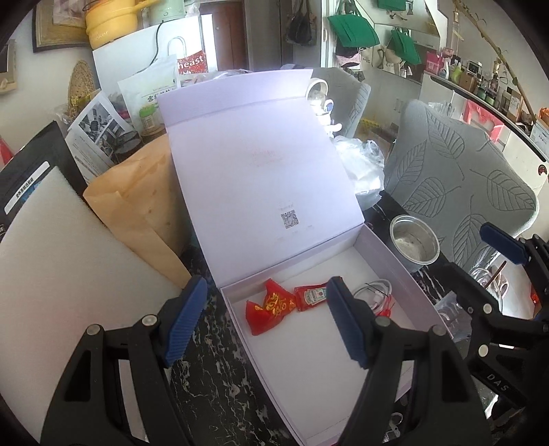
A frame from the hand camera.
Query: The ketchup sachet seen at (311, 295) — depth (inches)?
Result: 10.5 inches
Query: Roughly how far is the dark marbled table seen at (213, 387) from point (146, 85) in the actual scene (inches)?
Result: 24.6 inches
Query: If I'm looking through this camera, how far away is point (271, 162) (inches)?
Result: 10.5 inches
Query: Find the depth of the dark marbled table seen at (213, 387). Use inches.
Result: 7.7 inches
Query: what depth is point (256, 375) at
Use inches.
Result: 8.2 inches
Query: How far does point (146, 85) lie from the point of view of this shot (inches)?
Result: 15.1 inches
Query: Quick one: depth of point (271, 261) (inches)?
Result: 9.8 inches
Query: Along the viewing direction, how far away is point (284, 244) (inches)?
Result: 10.1 inches
